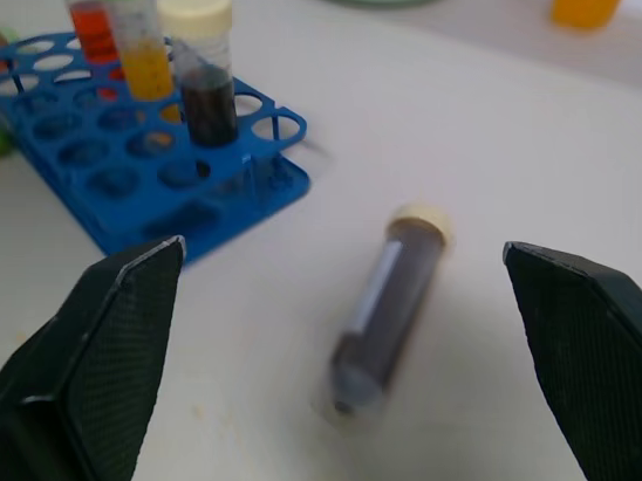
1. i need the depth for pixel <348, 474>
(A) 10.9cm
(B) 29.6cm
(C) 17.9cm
C
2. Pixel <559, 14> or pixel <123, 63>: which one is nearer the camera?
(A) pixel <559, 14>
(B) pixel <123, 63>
B
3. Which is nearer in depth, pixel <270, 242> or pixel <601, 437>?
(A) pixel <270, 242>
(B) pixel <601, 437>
B
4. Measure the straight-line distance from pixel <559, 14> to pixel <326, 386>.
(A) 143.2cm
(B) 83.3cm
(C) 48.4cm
C
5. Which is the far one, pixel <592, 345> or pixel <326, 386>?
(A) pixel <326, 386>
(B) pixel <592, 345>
A
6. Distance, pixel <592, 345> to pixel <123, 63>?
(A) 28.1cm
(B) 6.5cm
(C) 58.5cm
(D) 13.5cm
A
